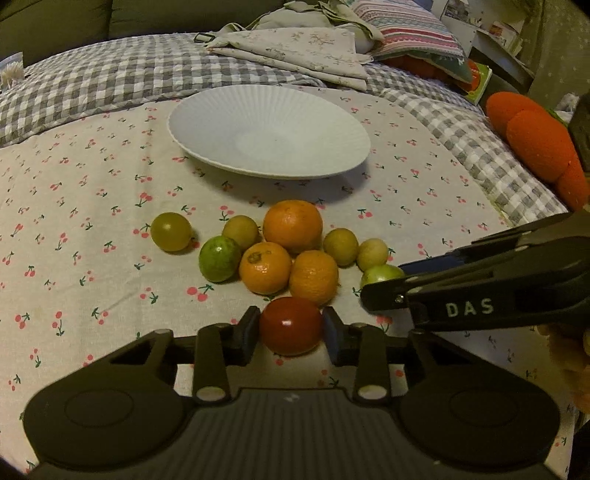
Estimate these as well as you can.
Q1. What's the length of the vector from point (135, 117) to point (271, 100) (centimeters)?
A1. Estimated: 18.8 cm.

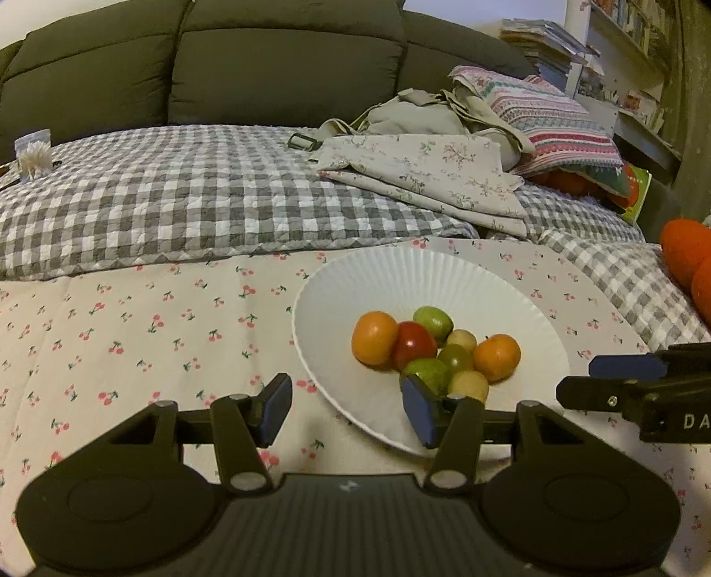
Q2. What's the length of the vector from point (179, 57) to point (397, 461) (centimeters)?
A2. Estimated: 93.8 cm.

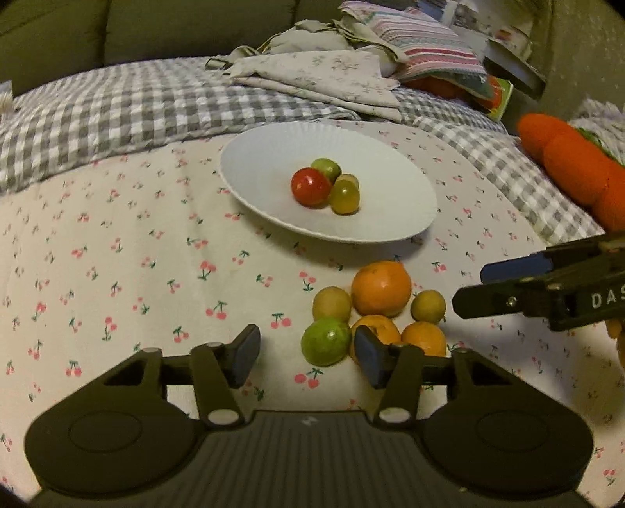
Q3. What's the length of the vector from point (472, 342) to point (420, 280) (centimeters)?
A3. Estimated: 7.0 cm.

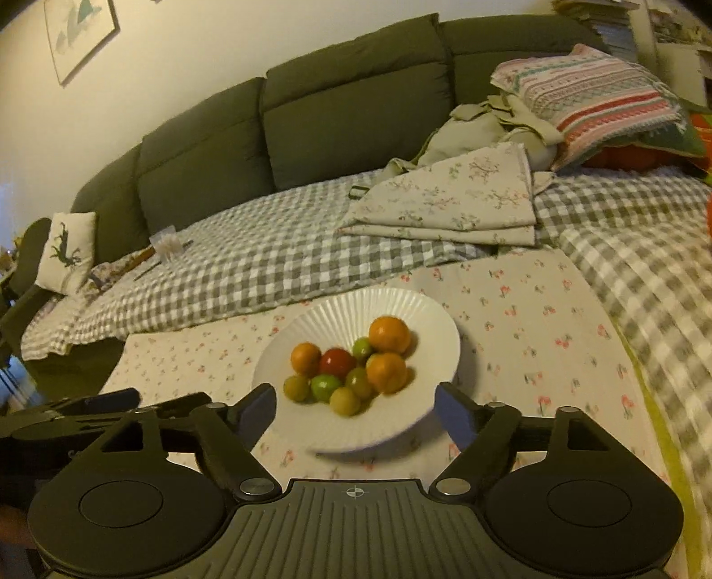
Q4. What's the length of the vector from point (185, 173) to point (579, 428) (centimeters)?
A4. Estimated: 123.1 cm.

